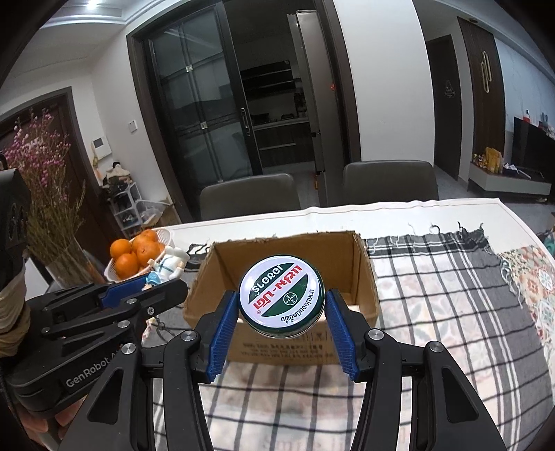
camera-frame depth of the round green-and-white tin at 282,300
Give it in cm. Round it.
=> Looks like 11 cm.
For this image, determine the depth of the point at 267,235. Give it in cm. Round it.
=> Depth: 61 cm.
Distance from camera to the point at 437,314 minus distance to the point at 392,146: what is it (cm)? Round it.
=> Depth difference is -92 cm.
